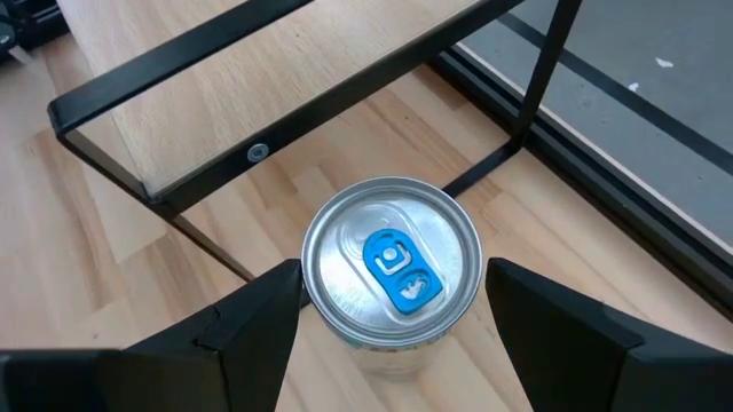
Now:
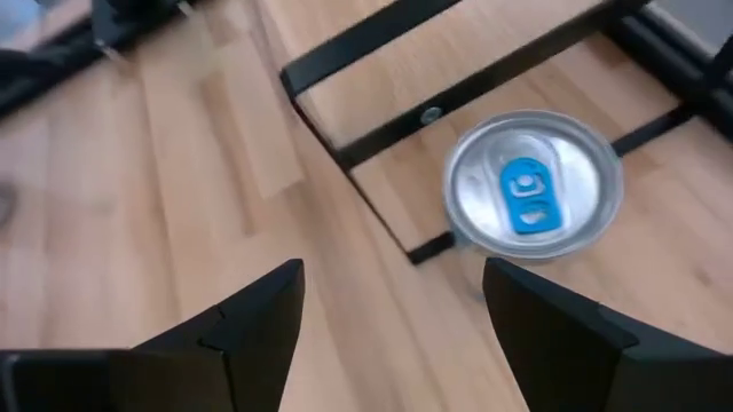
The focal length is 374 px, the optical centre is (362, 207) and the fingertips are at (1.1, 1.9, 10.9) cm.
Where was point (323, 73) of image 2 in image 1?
[113, 101]
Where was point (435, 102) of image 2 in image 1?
[259, 137]
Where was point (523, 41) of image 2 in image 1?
[348, 74]
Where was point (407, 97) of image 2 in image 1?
[227, 131]
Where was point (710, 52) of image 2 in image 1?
[522, 93]
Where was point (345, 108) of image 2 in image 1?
[160, 142]
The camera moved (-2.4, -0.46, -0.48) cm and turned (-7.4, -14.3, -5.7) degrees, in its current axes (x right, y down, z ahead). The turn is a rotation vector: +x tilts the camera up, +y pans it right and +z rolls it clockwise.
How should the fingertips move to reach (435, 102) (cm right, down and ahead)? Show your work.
Same point in image 1: (259, 137)
Lens distortion: small
With the camera's turn undone = (259, 137) rotated by (7.4, 14.3, 5.7) degrees = (363, 83)
Disparity in x = 363 - 435 = -72 px
Pixels from centre = 363 - 362 = 1 px
Depth = (focal length · move right - pixels from centre · move ahead) / disparity = (374 · (-2.4) - 1 · (-0.48)) / (-72) = (-897.6 - (-0.48)) / (-72) = -897.12 / (-72) = 12.5 cm
Right of the camera = (x - centre x) · depth / focal length = (435 - 362) · 12.5 / 374 = 2.4 cm
Down from the camera = (y - centre y) · depth / focal length = (102 - 207) · 12.5 / 374 = -3.5 cm
Offset = (right, down, depth) - fingertips = (2.4, -3.5, 12.5) - (1.1, 1.9, 10.9) = (1.3, -5.4, 1.6) cm
Between the fingers? no
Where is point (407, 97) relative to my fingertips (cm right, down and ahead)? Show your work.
Same point in image 1: (227, 131)
Lens distortion: small
With the camera's turn undone = (227, 131) rotated by (7.4, 14.3, 5.7) degrees = (333, 76)
Disparity in x = 333 - 407 = -74 px
Pixels from centre = 333 - 362 = -29 px
Depth = (focal length · move right - pixels from centre · move ahead) / disparity = (374 · (-2.4) - (-29) · (-0.48)) / (-74) = (-897.6 - 13.92) / (-74) = -911.52 / (-74) = 12.3 cm
Right of the camera = (x - centre x) · depth / focal length = (407 - 362) · 12.3 / 374 = 1.5 cm
Down from the camera = (y - centre y) · depth / focal length = (97 - 207) · 12.3 / 374 = -3.6 cm
Offset = (right, down, depth) - fingertips = (1.5, -3.6, 12.3) - (1.1, 1.9, 10.9) = (0.4, -5.5, 1.4) cm
Between the fingers? no
